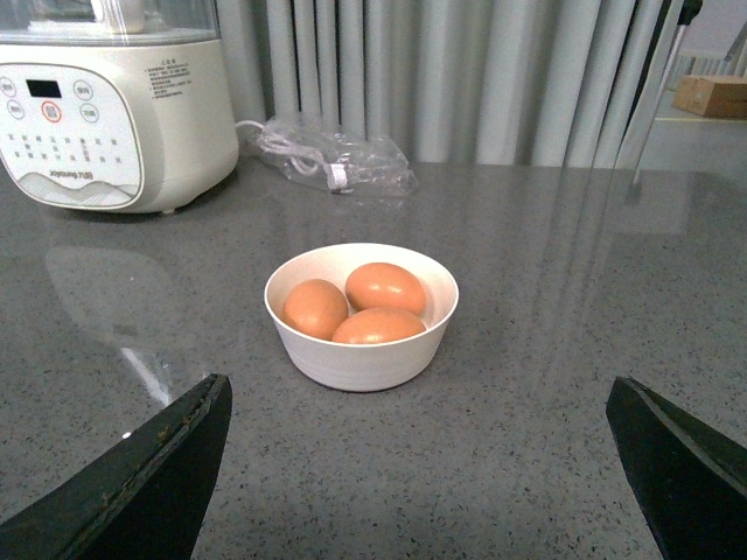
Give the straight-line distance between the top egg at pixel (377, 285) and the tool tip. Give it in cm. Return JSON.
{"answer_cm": 20.6}
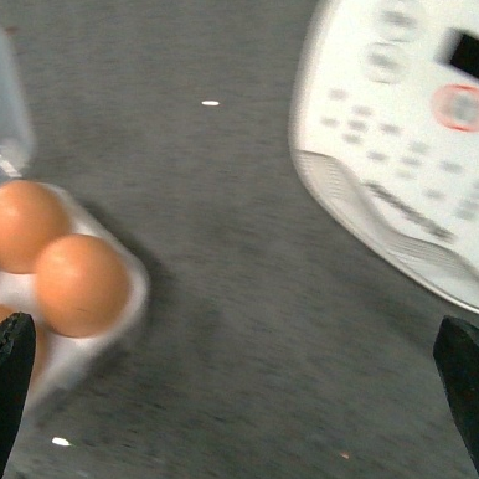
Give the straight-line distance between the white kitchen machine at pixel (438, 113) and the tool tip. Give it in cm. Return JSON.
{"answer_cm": 14.4}
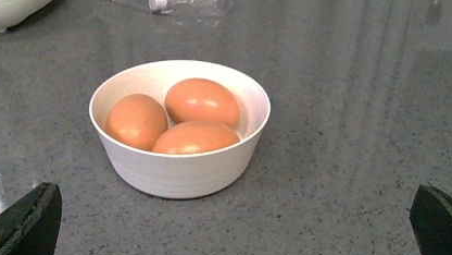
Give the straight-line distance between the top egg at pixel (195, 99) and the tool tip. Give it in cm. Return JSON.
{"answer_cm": 20.5}
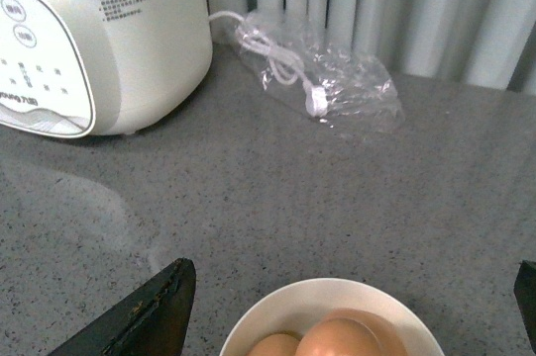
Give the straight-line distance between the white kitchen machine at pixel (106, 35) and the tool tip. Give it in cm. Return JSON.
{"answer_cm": 29.3}
